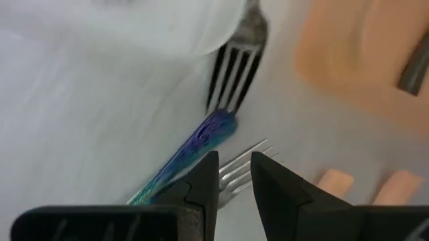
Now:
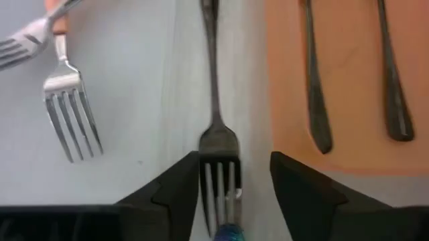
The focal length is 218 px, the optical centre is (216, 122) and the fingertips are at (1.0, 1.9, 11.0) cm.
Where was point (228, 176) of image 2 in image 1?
[243, 71]
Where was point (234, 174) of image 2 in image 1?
[249, 67]
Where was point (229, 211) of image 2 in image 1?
[231, 101]
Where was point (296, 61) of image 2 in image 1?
out of view
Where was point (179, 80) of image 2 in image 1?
out of view
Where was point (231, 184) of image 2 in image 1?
[242, 80]
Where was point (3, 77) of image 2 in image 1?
out of view
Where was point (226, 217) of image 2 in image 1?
[227, 104]
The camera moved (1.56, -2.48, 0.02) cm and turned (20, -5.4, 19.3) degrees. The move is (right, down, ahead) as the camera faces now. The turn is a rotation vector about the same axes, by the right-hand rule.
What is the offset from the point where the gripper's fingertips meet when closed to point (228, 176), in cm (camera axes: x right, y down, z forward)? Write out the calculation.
Match in image 1: (243, 71)
Lens distortion: small
Corrected for the turn = (243, 71) rotated by (-20, 5.4, -19.3) degrees = (257, 137)
Parallax in y = 137 − 176 = -39 px
Pixels from centre = 137 − 122 = 15 px
Depth = (focal length × move down − pixels from centre × move ahead) / parallax = (218 × (-2.48) − 15 × 0.02) / (-39) = (-540.64 − 0.3) / (-39) = -540.94 / (-39) = 13.9 cm
Right of the camera = (x − centre x) × depth / focal length = (228 − 216) × 13.9 / 218 = 0.8 cm
Down from the camera = (y − centre y) × depth / focal length = (176 − 122) × 13.9 / 218 = 3.4 cm
From the fingertips = (right, down, depth) − fingertips = (0.8, 3.4, 13.9) − (1.0, 1.9, 11.0) = (-0.2, 1.5, 2.9) cm
Between the fingers? no
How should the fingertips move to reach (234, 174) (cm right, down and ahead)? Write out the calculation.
Match in image 1: (249, 67)
Lens distortion: small
Corrected for the turn = (249, 67) rotated by (-20, 5.4, -19.3) degrees = (262, 132)
Parallax in y = 132 − 174 = -42 px
Pixels from centre = 132 − 122 = 10 px
Depth = (focal length × move down − pixels from centre × move ahead) / parallax = (218 × (-2.48) − 10 × 0.02) / (-42) = (-540.64 − 0.2) / (-42) = -540.84 / (-42) = 12.9 cm
Right of the camera = (x − centre x) × depth / focal length = (234 − 216) × 12.9 / 218 = 1.1 cm
Down from the camera = (y − centre y) × depth / focal length = (174 − 122) × 12.9 / 218 = 3.1 cm
From the fingertips = (right, down, depth) − fingertips = (1.1, 3.1, 12.9) − (1.0, 1.9, 11.0) = (0.1, 1.2, 1.9) cm
Between the fingers? maybe
